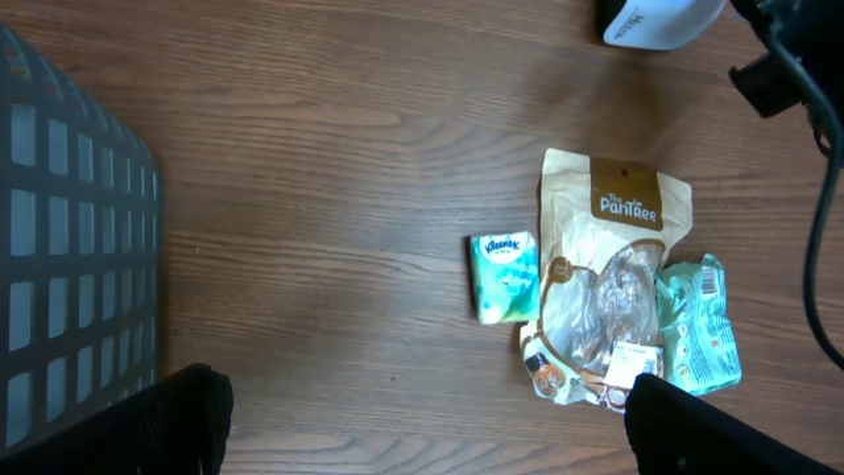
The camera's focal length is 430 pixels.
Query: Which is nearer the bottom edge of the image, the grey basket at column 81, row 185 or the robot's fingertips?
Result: The robot's fingertips
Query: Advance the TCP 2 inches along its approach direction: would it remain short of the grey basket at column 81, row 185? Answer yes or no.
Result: Yes
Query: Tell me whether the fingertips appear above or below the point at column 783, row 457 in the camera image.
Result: Above
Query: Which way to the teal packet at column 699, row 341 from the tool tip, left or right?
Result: Right
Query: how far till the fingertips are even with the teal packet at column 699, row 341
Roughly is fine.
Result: 24 centimeters
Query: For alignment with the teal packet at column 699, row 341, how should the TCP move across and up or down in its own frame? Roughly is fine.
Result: 25 centimeters to the right / 18 centimeters down
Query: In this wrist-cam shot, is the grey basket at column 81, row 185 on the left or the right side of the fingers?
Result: Left
